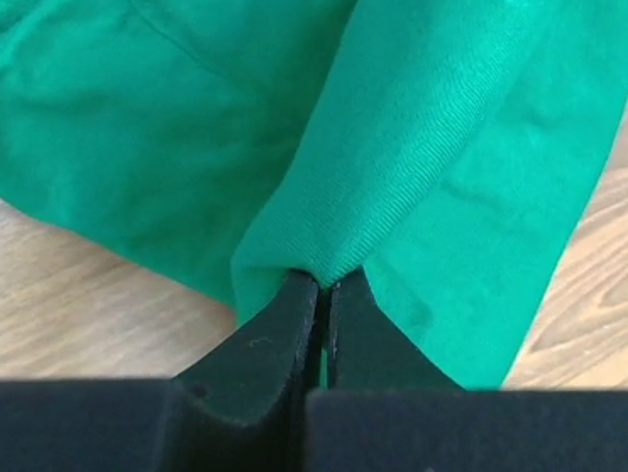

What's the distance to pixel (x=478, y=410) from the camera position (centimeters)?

3.3 centimetres.

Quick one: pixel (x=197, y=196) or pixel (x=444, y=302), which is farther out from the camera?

Pixel (x=444, y=302).

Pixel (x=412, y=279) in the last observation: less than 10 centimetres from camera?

No.

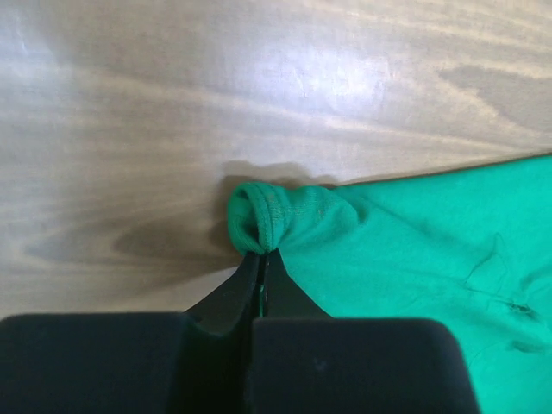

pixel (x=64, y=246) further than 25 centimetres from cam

No.

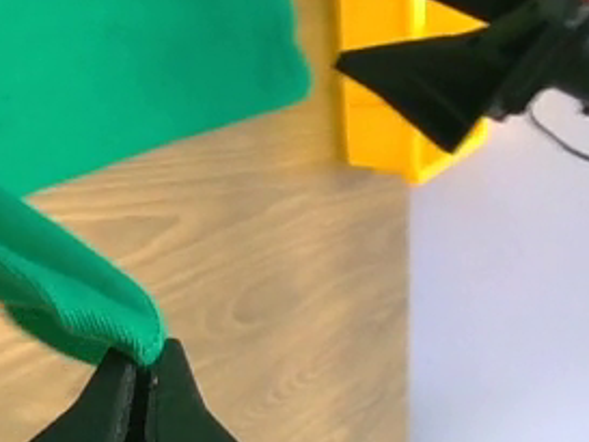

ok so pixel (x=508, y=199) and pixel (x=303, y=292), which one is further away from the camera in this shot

Pixel (x=508, y=199).

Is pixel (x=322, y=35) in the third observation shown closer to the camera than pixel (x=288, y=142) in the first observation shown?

No.

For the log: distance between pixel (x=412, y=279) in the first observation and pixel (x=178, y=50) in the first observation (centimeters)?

12.2 centimetres.

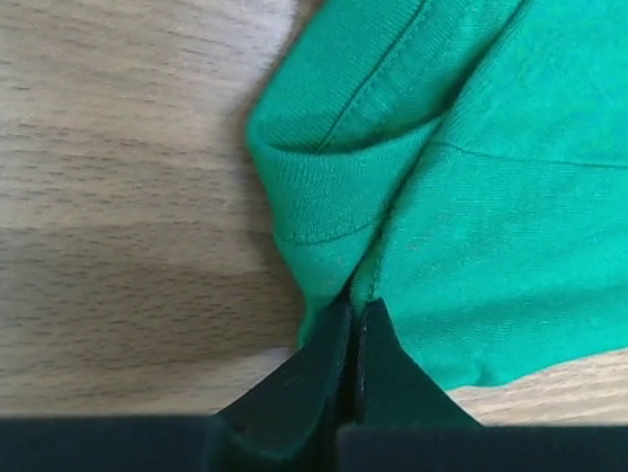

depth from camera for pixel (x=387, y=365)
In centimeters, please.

10.0 centimetres.

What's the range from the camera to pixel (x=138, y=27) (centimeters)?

11.7 centimetres.

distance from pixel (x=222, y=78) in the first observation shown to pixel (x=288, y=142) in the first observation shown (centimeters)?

3.1 centimetres.

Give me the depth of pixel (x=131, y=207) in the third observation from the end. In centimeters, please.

12.4 centimetres.

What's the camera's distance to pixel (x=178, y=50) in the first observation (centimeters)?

21.3 centimetres.

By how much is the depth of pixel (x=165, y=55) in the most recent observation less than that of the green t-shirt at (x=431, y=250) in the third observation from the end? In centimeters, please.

7.6 centimetres.

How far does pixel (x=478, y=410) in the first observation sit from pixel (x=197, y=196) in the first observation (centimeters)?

19.2 centimetres.

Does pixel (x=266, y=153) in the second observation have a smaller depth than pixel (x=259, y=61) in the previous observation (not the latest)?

Yes.

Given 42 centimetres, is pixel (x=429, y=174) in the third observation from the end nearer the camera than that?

Yes.

